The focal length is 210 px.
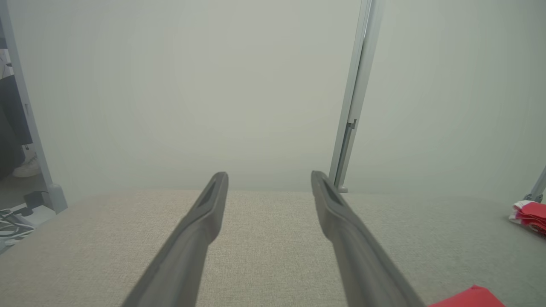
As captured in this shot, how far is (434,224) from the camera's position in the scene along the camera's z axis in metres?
0.39

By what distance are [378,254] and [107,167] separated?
2.690 feet

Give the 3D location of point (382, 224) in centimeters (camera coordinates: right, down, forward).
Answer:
(19.8, 13.6, 37.8)

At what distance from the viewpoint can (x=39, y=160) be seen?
627mm

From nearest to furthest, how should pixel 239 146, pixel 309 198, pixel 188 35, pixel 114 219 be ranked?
pixel 114 219 → pixel 309 198 → pixel 188 35 → pixel 239 146

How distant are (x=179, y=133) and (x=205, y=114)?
104mm

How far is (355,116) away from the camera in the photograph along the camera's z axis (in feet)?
2.38

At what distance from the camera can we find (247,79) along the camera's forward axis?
0.64 m

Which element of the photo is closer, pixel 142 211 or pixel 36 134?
pixel 142 211

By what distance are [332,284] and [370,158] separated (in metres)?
0.62

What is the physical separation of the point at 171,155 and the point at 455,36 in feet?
3.29

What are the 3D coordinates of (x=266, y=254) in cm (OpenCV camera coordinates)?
(-0.8, 14.6, 29.0)

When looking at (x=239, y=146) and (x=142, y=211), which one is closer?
(x=142, y=211)

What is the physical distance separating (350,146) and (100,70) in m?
0.81

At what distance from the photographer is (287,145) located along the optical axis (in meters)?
0.72

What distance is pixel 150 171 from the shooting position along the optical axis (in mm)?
686

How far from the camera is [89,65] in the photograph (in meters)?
0.56

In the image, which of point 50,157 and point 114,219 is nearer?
point 114,219

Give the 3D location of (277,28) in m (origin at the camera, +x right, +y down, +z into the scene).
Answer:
(0.014, -0.347, 0.602)

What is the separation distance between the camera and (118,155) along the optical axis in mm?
655

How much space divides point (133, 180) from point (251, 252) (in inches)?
22.91

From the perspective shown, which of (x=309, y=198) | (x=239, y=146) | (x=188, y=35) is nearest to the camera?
(x=309, y=198)

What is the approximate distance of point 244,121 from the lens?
0.68m
